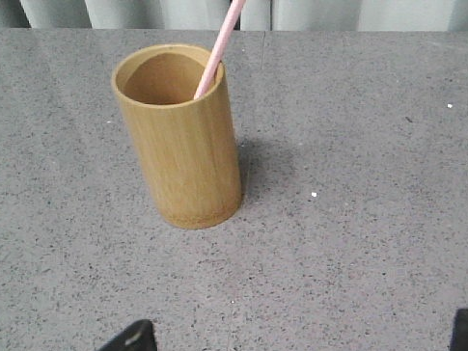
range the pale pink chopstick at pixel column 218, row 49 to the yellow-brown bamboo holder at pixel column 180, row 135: 7 centimeters
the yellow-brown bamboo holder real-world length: 14 centimeters
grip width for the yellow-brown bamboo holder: 7 centimeters
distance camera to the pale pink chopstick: 34 centimeters
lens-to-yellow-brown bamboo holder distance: 33 centimeters
